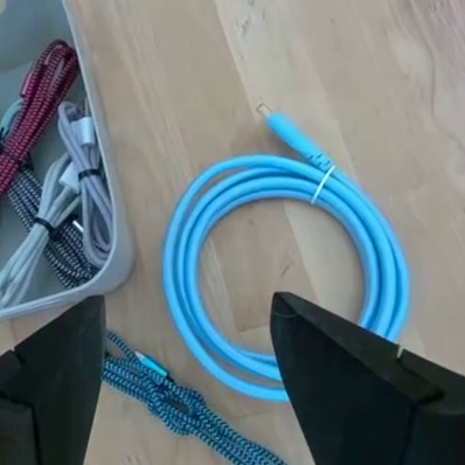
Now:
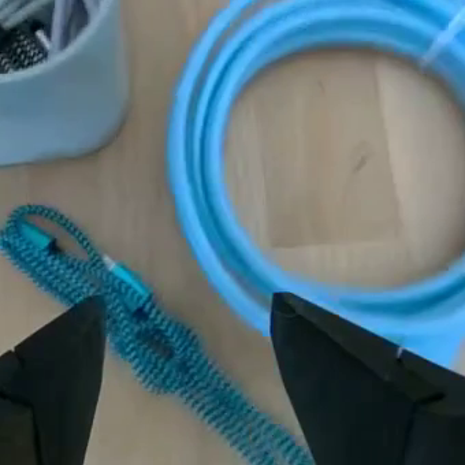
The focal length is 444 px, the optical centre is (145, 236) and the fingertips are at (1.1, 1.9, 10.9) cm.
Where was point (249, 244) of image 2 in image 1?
[219, 334]
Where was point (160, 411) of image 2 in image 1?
[185, 447]
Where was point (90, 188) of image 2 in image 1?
[121, 311]
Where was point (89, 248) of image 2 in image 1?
[126, 349]
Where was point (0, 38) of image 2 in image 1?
[54, 234]
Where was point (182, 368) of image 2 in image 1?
[194, 417]
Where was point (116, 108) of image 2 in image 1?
[128, 260]
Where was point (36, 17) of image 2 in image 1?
[71, 213]
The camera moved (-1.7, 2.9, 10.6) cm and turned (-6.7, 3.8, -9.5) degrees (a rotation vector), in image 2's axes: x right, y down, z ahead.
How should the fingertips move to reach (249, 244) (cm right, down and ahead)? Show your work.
In image 1: (219, 334)
Lens distortion: small
Without the rotation = (219, 334) rotated by (6.7, -3.8, 9.5) degrees = (176, 288)
Parallax in x = 176 - 249 = -73 px
Pixels from centre = 176 - 145 = 31 px
Depth = (focal length * move right - pixels from centre * move ahead) / parallax = (444 * (-1.7) - 31 * 10.6) / (-73) = (-754.8 - 328.6) / (-73) = -1083.4 / (-73) = 14.8 cm
Right of the camera = (x - centre x) * depth / focal length = (249 - 145) * 14.8 / 444 = 3.5 cm
Down from the camera = (y - centre y) * depth / focal length = (244 - 236) * 14.8 / 444 = 0.3 cm
From the fingertips = (right, down, depth) - fingertips = (3.5, 0.3, 14.8) - (1.1, 1.9, 10.9) = (2.4, -1.6, 3.9) cm
Between the fingers? no
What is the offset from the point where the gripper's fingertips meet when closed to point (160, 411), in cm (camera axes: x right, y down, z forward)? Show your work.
In image 1: (185, 447)
Lens distortion: small
Without the rotation = (185, 447) rotated by (6.7, -3.8, 9.5) degrees = (125, 388)
Parallax in x = 125 - 160 = -35 px
Pixels from centre = 125 - 145 = -20 px
Depth = (focal length * move right - pixels from centre * move ahead) / parallax = (444 * (-1.7) - (-20) * 10.6) / (-35) = (-754.8 - (-212)) / (-35) = -542.8 / (-35) = 15.5 cm
Right of the camera = (x - centre x) * depth / focal length = (160 - 145) * 15.5 / 444 = 0.5 cm
Down from the camera = (y - centre y) * depth / focal length = (411 - 236) * 15.5 / 444 = 6.1 cm
From the fingertips = (right, down, depth) - fingertips = (0.5, 6.1, 15.5) - (1.1, 1.9, 10.9) = (-0.6, 4.2, 4.6) cm
Between the fingers? no
